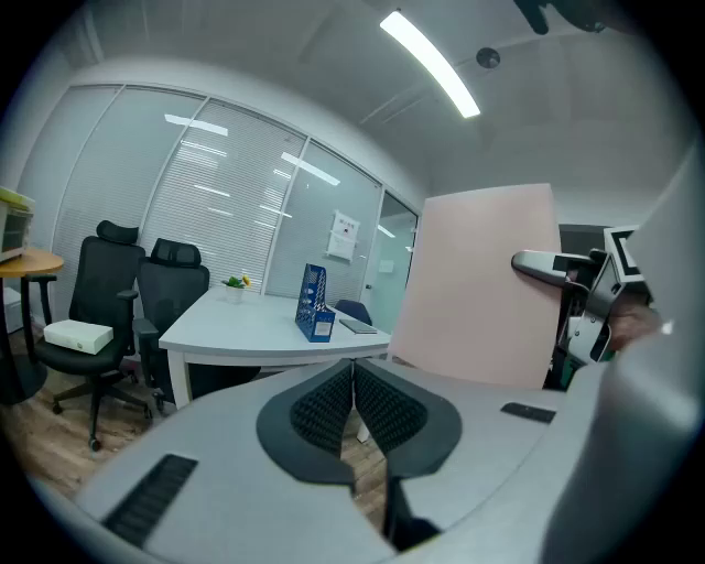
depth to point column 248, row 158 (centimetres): 109
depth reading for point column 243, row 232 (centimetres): 118
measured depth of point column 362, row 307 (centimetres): 171
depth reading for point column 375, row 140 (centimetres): 184
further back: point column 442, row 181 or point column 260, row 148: point column 442, row 181
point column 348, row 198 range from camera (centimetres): 173
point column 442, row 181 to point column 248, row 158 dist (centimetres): 305
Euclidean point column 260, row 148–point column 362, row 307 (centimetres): 181
